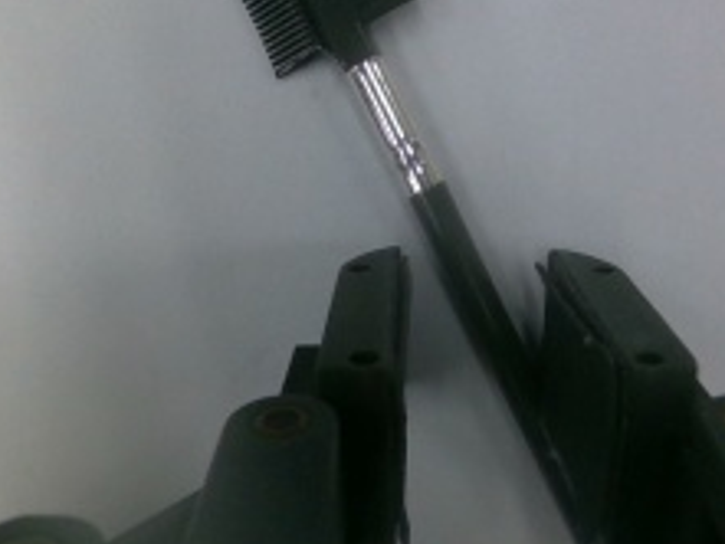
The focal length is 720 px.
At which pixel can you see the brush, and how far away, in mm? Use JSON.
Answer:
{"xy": [375, 83], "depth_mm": 105}

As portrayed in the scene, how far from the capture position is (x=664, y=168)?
10.3 centimetres

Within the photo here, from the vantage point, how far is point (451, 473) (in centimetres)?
11.3

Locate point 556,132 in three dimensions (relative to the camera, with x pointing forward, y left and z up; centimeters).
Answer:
(10.4, -2.9, 2.1)

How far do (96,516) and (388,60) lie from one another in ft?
0.28

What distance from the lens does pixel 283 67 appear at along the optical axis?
106 mm

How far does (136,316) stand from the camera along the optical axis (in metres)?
0.12

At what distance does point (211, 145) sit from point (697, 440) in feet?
0.26

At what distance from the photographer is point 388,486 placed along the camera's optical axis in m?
0.07

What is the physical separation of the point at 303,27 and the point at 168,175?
0.03m

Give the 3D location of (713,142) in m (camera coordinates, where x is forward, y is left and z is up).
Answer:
(0.102, -0.052, 0.019)

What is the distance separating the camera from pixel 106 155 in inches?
4.40

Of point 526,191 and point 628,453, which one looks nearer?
point 628,453

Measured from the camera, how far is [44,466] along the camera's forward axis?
120mm

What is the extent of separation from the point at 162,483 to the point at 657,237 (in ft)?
0.29

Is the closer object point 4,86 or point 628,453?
point 628,453

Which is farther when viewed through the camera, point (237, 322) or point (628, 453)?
point (237, 322)

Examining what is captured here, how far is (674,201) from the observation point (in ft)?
0.34
